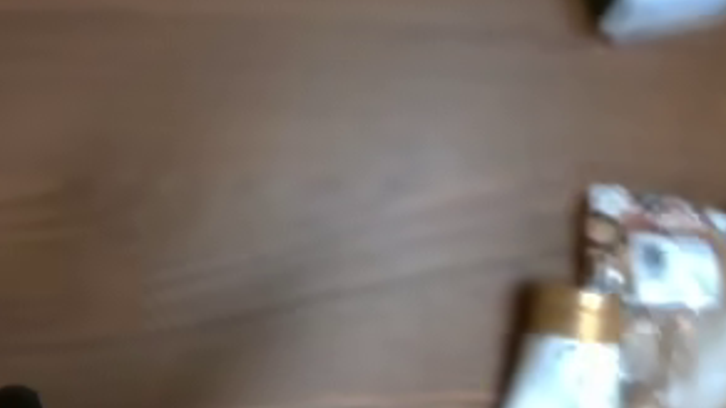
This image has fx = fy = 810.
Question: What's the range from the camera to the spot at pixel (244, 337)?
a. 442 millimeters
b. 705 millimeters
Answer: a.

Question: what depth is the spot at pixel (90, 202) at
a. 437 millimeters
b. 729 millimeters
Answer: a.

Question: distance camera the spot at pixel (369, 195)
a. 301 millimeters
b. 458 millimeters
c. 198 millimeters
Answer: b.

Question: Please tell me the depth of the spot at pixel (314, 252) as seen from the camera.
a. 451 millimeters
b. 319 millimeters
c. 638 millimeters
d. 904 millimeters
Answer: a.

Question: what is distance of the spot at pixel (622, 389) to the camera
a. 1900 millimeters
b. 915 millimeters
c. 3948 millimeters
d. 440 millimeters
Answer: d.

Question: Checking: how far is the spot at pixel (622, 389) from the spot at pixel (565, 70)?
a. 190 millimeters
b. 286 millimeters
Answer: a.

